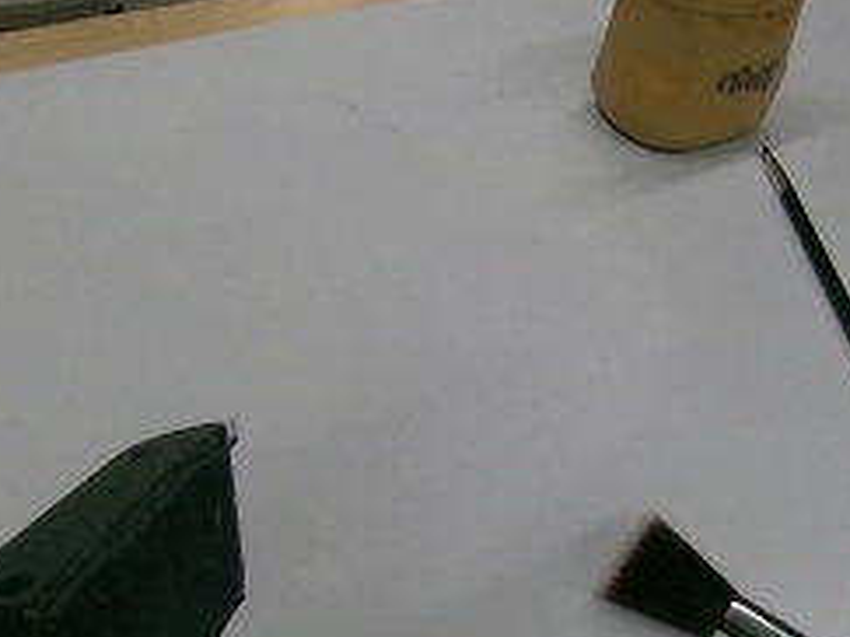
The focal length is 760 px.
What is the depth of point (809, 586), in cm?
20.1
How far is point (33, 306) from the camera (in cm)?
25.3
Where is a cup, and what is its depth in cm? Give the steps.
Pixel: (694, 57)
Opposite edges: (596, 71), (781, 71)
Size in the image = 781 - 596 = 185 px
Actual size ≈ 7.9 cm
Depth = focal length × actual size / size in the image = 760 × 7.9 / 185 = 32.5 cm
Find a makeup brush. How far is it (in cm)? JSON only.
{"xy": [666, 582], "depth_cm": 19.2}
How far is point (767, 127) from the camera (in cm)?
36.0
